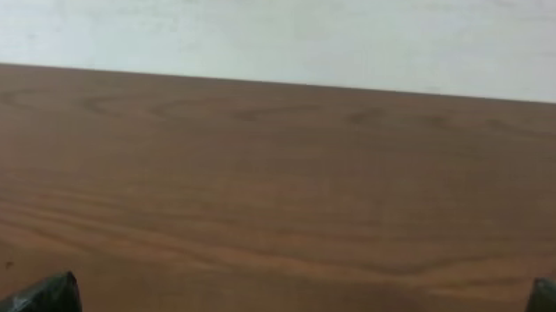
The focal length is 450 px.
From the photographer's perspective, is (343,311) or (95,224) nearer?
(343,311)

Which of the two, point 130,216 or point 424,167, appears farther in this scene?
point 424,167

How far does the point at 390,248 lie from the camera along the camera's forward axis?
0.345 m

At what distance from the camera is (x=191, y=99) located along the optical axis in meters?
0.573

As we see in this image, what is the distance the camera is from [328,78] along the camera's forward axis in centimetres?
60.2

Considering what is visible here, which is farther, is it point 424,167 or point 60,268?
point 424,167

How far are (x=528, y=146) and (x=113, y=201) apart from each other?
422 mm

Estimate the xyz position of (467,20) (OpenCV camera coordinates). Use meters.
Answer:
(0.231, -0.165, 0.534)

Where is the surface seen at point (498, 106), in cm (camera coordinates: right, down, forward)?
(27.9, -6.3, 55.7)

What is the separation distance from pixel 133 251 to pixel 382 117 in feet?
1.048

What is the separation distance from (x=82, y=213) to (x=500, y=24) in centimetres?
50.0

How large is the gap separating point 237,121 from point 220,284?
24.2 cm

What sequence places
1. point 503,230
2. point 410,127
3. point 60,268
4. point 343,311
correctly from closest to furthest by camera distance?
point 343,311, point 60,268, point 503,230, point 410,127

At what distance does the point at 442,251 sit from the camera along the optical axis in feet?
1.121

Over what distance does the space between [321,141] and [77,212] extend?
243 millimetres

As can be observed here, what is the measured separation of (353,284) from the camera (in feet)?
1.033

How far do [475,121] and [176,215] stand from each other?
14.09 inches

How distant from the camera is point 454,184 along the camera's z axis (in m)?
0.414

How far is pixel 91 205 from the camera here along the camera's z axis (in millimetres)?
393

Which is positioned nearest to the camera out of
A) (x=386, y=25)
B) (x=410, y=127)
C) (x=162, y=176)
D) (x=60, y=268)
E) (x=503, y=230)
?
(x=60, y=268)

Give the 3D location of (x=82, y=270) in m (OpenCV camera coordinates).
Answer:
(-0.138, 0.082, 0.330)

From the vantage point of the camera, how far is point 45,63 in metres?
0.667

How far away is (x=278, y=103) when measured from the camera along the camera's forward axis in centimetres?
56.1
